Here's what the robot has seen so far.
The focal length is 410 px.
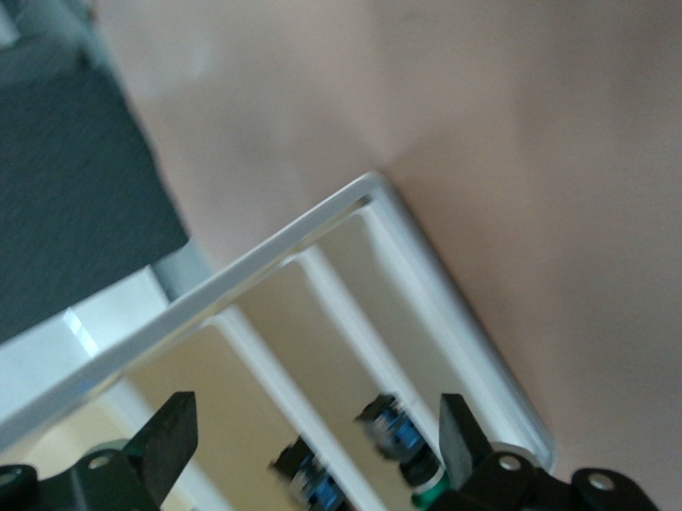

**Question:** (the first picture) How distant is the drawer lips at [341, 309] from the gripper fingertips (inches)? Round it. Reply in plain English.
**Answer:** The drawer lips at [341, 309] sits 5 inches from the gripper's fingertips.

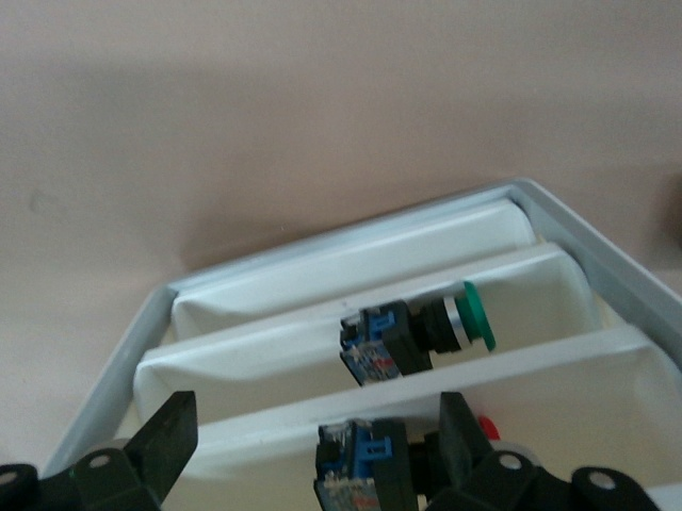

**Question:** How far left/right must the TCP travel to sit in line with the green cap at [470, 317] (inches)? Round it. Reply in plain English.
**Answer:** Compared with the fingertips, the green cap at [470, 317] sits off to the side by 3 inches right.

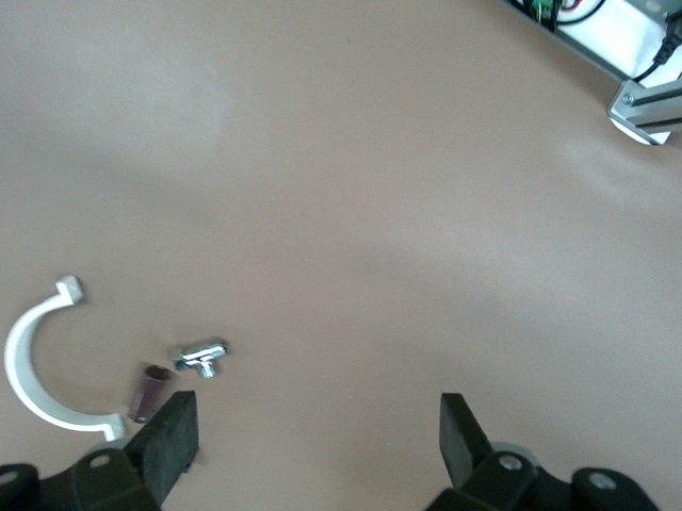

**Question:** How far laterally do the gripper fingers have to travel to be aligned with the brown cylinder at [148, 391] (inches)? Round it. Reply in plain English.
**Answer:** Measured left/right from the fingertips, the brown cylinder at [148, 391] sits 8 inches left.

